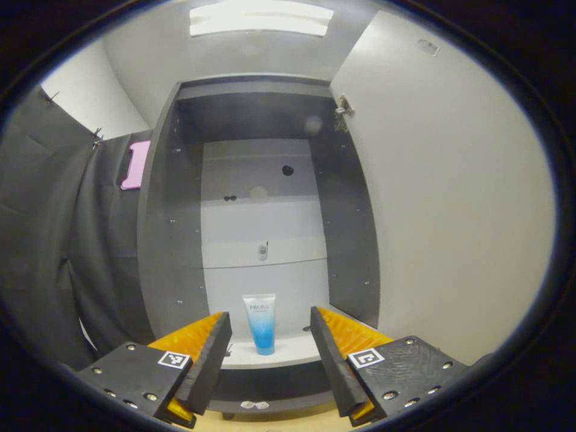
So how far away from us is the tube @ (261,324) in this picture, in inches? ~10.4 inches
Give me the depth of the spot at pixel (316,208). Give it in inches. ~24.3 inches
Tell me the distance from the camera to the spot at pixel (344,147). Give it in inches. ~16.2 inches
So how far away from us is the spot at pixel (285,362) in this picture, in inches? ~9.1 inches
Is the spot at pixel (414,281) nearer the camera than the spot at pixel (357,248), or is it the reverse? The spot at pixel (414,281)
